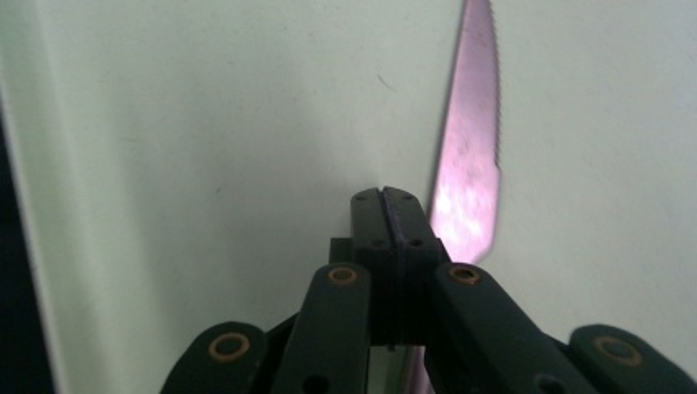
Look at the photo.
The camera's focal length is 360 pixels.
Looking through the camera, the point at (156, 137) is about 13 cm away.
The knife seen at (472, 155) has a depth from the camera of 12 cm.
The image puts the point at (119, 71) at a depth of 13 cm.
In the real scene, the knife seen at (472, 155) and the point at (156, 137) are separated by 11 cm, point to point.
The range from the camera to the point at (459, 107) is 12 cm.
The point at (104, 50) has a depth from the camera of 13 cm.
